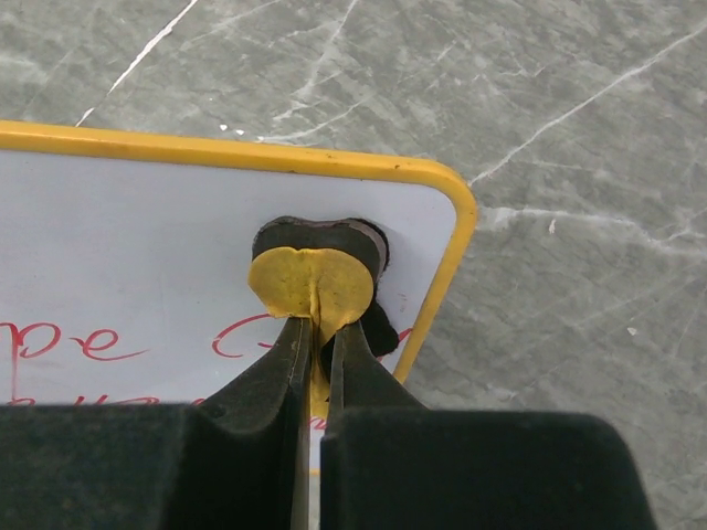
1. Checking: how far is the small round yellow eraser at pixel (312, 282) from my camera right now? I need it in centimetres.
13.4 centimetres
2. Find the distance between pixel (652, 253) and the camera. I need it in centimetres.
28.7 centimetres
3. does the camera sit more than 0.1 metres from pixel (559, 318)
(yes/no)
Yes
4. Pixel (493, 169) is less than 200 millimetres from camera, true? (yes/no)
No
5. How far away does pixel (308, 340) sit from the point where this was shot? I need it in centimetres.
11.4 centimetres
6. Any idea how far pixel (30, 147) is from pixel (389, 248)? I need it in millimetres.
105 millimetres
